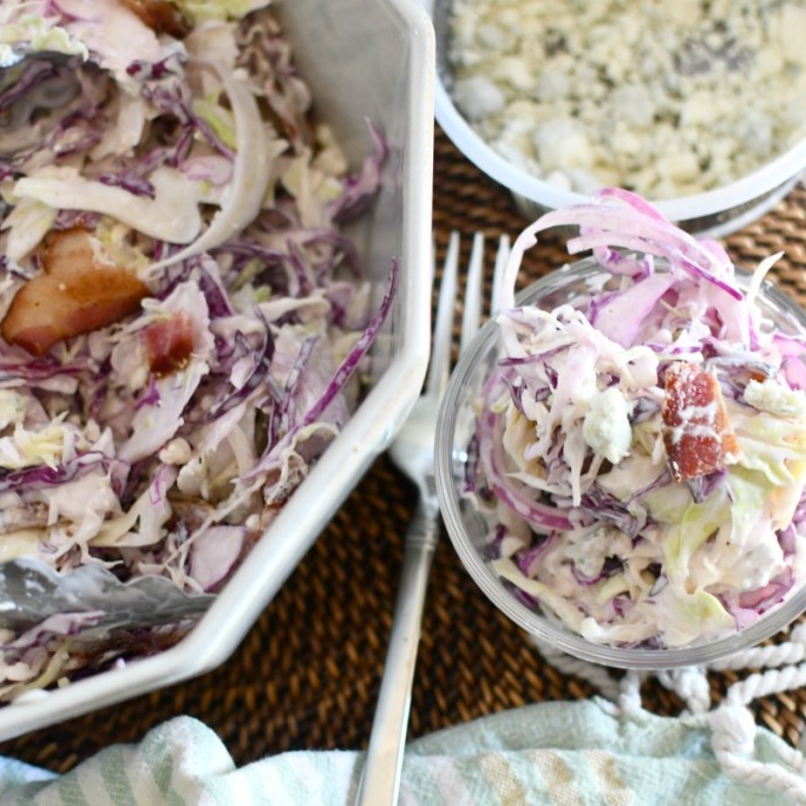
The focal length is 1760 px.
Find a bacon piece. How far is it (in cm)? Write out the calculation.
Pixel: (71, 294)
Opposite edges: (4, 338), (116, 264)
Apparent size = √((116 - 4)² + (338 - 264)²) = 134 px
Real size ≈ 3.4 cm
Distance = focal length × real size / apparent size = 1760 × 3.4 / 134 = 44.7 cm
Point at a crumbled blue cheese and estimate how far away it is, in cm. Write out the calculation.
Pixel: (608, 425)
Opposite edges: (607, 388), (611, 463)
Apparent size = √((611 - 607)² + (463 - 388)²) = 75 px
Real size ≈ 1.7 cm
Distance = focal length × real size / apparent size = 1760 × 1.7 / 75 = 39.9 cm
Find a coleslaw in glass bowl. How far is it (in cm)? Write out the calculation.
Pixel: (650, 449)
Opposite edges: (589, 205), (705, 659)
Apparent size = √((705 - 589)² + (659 - 205)²) = 469 px
Real size ≈ 11.1 cm
Distance = focal length × real size / apparent size = 1760 × 11.1 / 469 = 41.7 cm
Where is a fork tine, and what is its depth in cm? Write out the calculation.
Pixel: (444, 319)
Opposite edges: (436, 394), (454, 230)
Apparent size = √((454 - 436)² + (394 - 230)²) = 165 px
Real size ≈ 4.4 cm
Distance = focal length × real size / apparent size = 1760 × 4.4 / 165 = 46.9 cm
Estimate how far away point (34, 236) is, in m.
0.446
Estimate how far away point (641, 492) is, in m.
0.404
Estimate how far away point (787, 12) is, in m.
0.486
